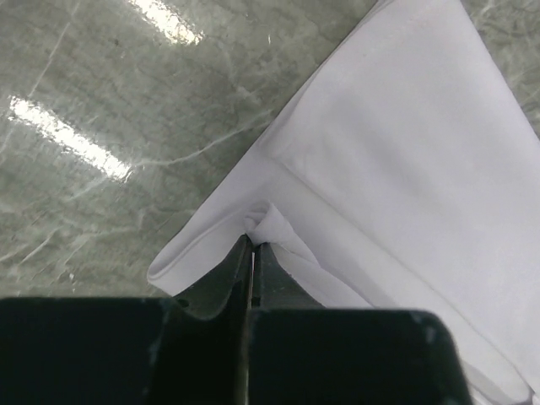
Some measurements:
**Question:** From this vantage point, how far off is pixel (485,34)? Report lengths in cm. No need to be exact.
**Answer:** It's 18 cm away.

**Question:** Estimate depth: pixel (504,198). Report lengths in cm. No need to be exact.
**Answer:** Around 22 cm.

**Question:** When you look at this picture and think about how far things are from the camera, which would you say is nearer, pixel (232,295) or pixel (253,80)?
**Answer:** I'd say pixel (232,295).

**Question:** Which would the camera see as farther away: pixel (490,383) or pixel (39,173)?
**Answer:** Pixel (490,383) is the farther one.

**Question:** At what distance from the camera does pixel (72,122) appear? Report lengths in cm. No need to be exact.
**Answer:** 15 cm or so.

